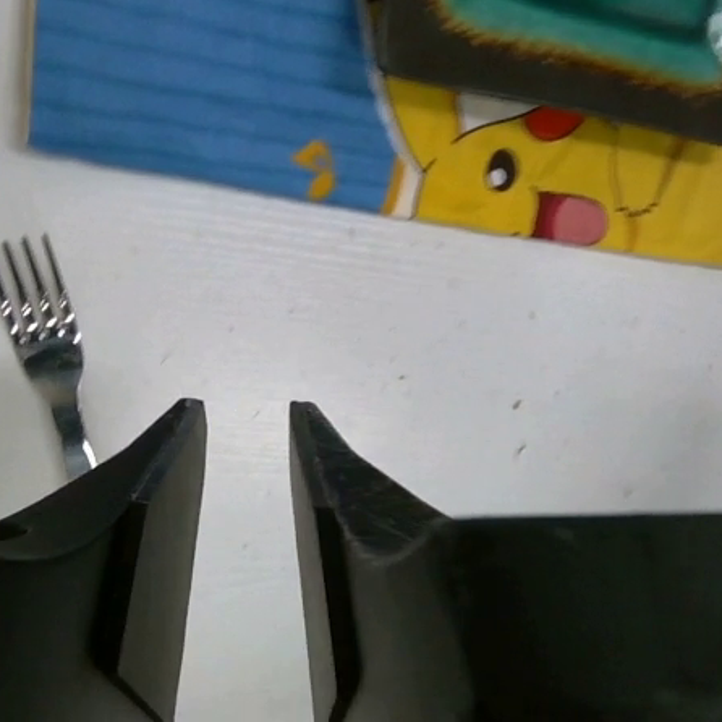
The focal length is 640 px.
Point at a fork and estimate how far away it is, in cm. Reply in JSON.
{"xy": [42, 324], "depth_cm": 23.8}
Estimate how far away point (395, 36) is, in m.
0.223
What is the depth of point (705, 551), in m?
0.032
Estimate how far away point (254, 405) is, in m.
0.276
